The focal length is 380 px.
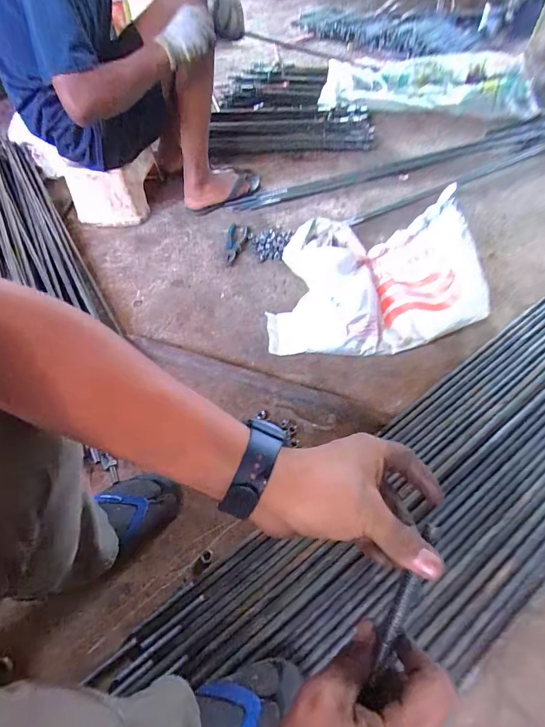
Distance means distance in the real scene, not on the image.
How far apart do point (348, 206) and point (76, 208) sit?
0.815 metres

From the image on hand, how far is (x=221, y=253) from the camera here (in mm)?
1047

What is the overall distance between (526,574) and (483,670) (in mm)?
152

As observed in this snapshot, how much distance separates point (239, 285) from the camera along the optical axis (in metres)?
0.976

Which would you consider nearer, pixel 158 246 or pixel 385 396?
pixel 385 396

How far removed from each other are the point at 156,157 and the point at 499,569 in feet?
4.366

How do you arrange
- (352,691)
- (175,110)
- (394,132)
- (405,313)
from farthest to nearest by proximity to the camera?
(394,132) > (175,110) > (405,313) > (352,691)

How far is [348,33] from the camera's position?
1945 mm

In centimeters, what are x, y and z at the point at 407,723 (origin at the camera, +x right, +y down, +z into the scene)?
(6.6, 17.5, 18.7)

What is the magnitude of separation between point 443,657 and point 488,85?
1.842 m

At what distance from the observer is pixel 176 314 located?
0.937 metres

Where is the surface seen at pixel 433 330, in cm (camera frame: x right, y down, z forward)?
(34.1, -6.9, 81.3)

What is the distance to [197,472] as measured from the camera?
0.234 m

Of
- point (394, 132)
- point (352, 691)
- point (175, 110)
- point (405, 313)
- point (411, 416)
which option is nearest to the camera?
point (352, 691)

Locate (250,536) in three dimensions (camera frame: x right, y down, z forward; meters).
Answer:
(-0.036, 0.279, 0.616)

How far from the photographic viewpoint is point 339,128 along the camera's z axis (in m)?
1.322

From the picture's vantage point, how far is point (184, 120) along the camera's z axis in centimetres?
104.6

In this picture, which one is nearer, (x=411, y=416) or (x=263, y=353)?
(x=411, y=416)

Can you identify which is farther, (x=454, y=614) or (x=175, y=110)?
(x=175, y=110)

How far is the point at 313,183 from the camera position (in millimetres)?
1224

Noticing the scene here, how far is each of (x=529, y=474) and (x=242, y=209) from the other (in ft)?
3.225

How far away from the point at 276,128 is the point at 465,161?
0.652 meters

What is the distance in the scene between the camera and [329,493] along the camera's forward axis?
22.5 cm
